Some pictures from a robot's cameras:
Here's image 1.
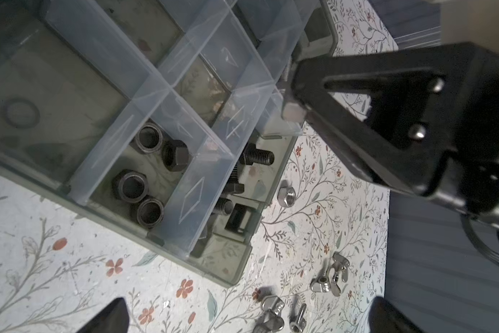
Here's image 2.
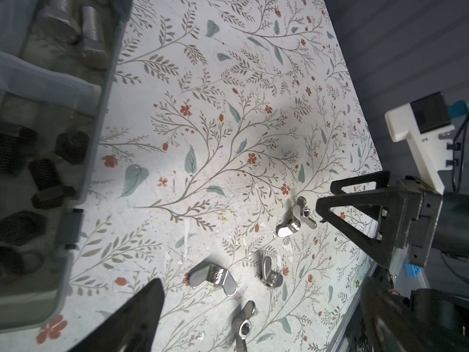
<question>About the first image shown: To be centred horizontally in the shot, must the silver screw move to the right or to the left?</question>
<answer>left</answer>
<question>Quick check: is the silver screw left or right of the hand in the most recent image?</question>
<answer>left</answer>
